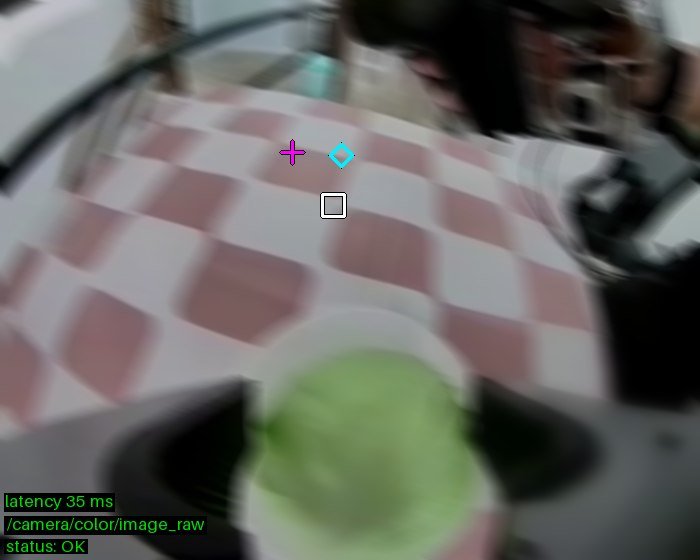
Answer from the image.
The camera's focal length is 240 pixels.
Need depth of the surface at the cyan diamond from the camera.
Roughly 246 millimeters.

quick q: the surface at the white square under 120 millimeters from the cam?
No

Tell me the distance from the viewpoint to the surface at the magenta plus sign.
Approximately 240 millimeters.

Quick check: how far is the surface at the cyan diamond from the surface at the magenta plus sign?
~53 millimeters

